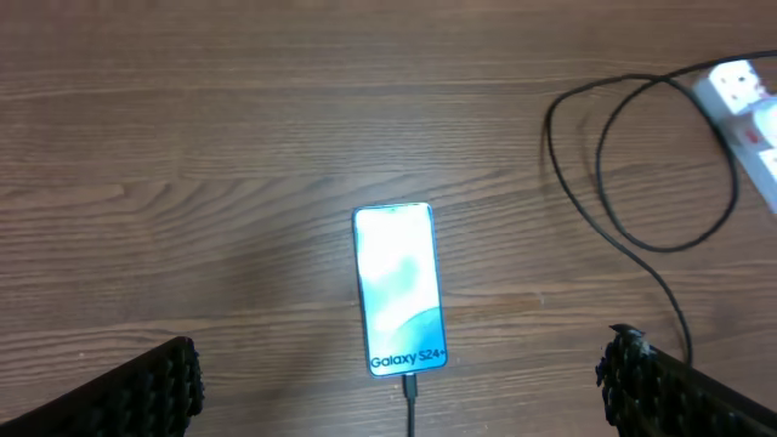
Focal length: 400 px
width across the phone = 76 mm
the phone size along longest axis = 157 mm
the phone depth (from camera) = 379 mm
